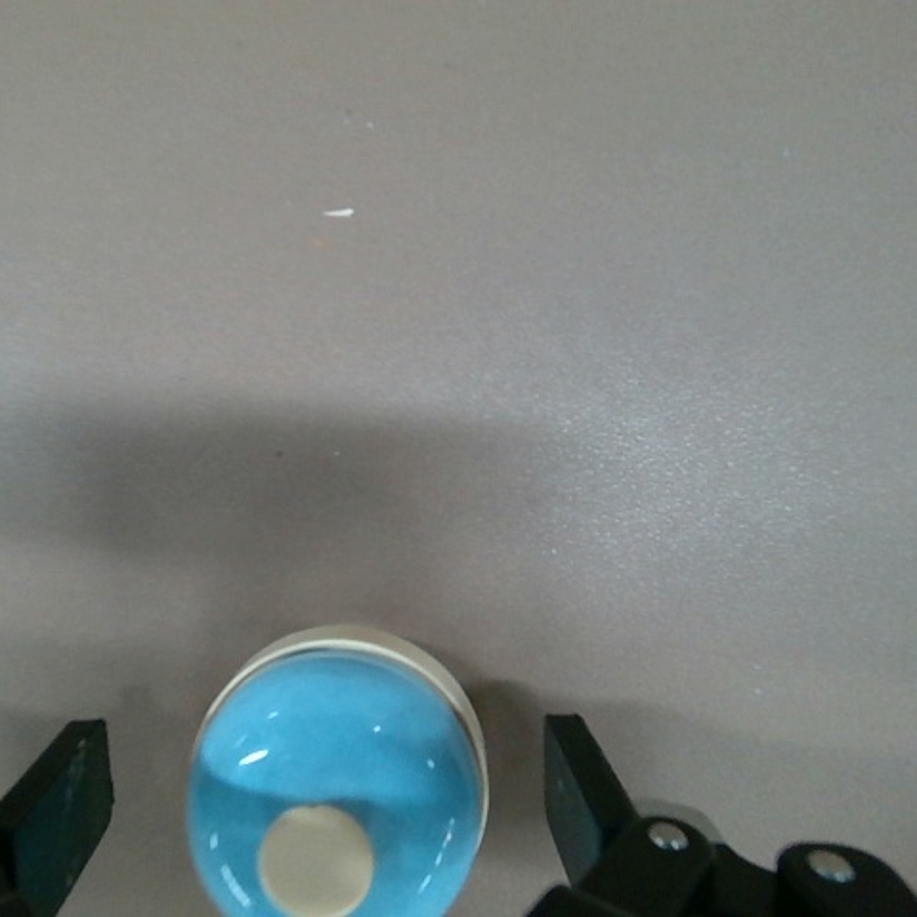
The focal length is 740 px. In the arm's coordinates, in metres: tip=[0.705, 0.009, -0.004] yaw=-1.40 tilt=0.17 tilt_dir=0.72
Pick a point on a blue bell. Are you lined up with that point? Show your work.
Blue bell: pixel (339, 784)
Going straight down, the gripper lands at: (326, 730)
Error right in the picture ≈ 0.006 m
Error up in the picture ≈ 0.001 m
Picture right, in the arm's axes = (cos(yaw), sin(yaw)) = (cos(-1.40), sin(-1.40)) = (0.170, -0.985)
Picture up, in the arm's axes = (-sin(yaw), cos(yaw)) = (0.985, 0.170)
Move = error right * picture right + error up * picture up = 0.006 * (0.170, -0.985) + 0.001 * (0.985, 0.170) = (0.002, -0.006) m
Target = tip + move = (0.705, 0.009) + (0.002, -0.006) = (0.707, 0.003) m
Length of the move = sqrt(0.002^2 + (-0.006)^2) = 0.006 m
Lined up (within 0.02 m)? 0.006 < 0.02, so yes
